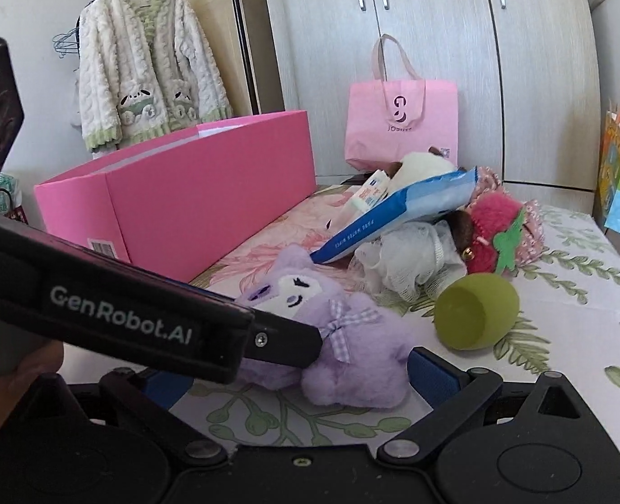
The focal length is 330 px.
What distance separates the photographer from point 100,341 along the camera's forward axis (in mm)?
61

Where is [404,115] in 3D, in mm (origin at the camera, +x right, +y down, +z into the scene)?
(255, -370, 835)

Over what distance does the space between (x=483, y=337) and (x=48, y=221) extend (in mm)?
400

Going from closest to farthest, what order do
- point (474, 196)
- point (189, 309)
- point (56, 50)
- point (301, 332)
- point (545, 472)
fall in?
point (545, 472) < point (189, 309) < point (301, 332) < point (474, 196) < point (56, 50)

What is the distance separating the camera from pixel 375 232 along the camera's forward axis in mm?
195

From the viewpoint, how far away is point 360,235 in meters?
0.207

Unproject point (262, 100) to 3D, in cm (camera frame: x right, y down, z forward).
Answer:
(-18.2, -59.4, 121.4)

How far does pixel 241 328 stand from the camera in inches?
3.34

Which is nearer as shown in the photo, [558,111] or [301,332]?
[301,332]

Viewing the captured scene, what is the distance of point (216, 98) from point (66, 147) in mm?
805

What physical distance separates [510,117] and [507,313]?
3.053 feet

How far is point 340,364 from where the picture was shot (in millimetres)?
131

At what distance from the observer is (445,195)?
0.601 feet

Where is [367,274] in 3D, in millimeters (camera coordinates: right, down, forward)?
(36, 14, 206)

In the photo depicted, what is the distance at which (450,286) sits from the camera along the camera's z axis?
162mm

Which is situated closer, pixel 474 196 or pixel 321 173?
pixel 474 196

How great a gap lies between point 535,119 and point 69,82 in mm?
1858

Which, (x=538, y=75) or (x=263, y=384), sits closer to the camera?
(x=263, y=384)

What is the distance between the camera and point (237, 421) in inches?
5.48

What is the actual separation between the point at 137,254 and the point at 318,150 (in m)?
0.947

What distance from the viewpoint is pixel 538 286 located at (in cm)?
19.9

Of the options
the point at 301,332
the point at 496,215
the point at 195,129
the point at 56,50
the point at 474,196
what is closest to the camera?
the point at 301,332

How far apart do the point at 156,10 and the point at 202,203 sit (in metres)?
1.116
